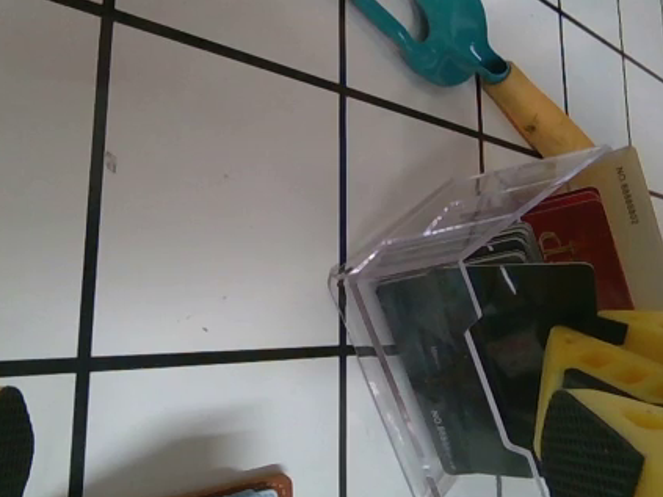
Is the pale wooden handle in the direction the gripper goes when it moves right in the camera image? yes
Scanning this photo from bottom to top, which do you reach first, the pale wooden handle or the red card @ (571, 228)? the red card
